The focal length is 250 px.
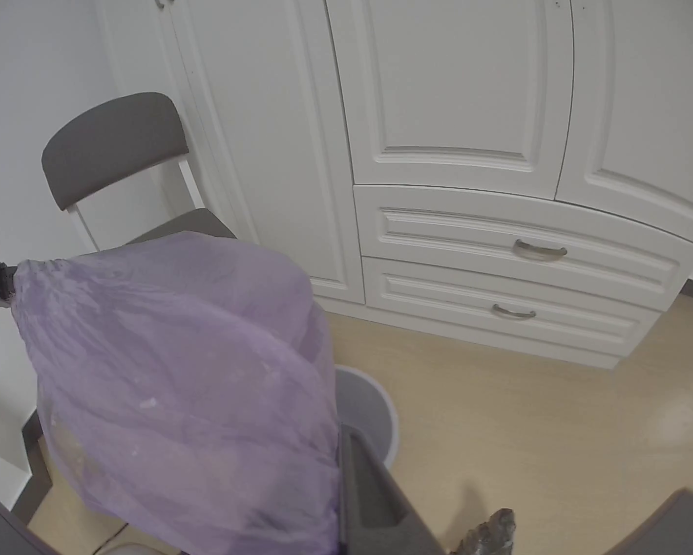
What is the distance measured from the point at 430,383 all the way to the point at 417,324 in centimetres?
18.0

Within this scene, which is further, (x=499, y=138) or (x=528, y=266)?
(x=528, y=266)

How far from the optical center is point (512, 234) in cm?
45.4

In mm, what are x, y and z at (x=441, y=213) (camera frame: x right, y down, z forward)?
(194, -130, 496)

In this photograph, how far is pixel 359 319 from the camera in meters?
0.83

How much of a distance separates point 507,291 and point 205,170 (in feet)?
2.86

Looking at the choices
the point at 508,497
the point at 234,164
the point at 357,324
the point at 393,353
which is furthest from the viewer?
the point at 357,324

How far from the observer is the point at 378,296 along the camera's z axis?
0.72 metres

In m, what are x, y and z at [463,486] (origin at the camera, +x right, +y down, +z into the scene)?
(0.256, 0.430, 0.403)

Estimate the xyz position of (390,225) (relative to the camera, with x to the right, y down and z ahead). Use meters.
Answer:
(0.099, -0.115, 0.558)

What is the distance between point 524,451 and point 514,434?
4.7 cm

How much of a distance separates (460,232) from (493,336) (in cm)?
33.7

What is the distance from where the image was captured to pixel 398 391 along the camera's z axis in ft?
2.00

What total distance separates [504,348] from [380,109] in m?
0.68

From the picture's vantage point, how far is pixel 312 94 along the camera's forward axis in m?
0.44

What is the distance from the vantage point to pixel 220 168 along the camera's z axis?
635 mm

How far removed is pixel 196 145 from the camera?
61.0 cm

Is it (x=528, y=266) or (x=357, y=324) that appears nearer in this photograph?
(x=528, y=266)

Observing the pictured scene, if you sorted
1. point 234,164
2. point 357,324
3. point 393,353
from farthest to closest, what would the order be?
point 357,324
point 393,353
point 234,164

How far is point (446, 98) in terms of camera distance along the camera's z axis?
36.7cm

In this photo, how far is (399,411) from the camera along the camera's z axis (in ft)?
1.85

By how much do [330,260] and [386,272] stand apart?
15.7 cm

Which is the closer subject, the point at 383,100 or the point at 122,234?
the point at 383,100
